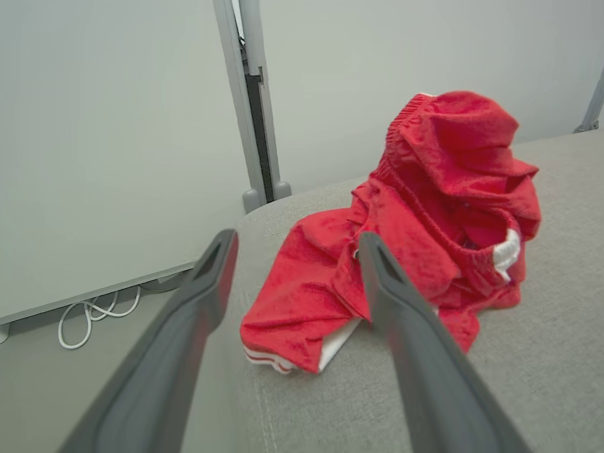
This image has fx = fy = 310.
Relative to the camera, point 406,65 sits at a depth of 26.9 inches.
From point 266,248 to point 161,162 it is 15.0 inches.
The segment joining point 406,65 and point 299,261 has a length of 23.7 inches.
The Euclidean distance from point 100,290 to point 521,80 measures 48.1 inches.
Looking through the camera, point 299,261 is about 11.8 inches away.
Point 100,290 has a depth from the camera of 28.8 inches.
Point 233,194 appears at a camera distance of 28.3 inches.
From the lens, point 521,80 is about 31.9 inches away.
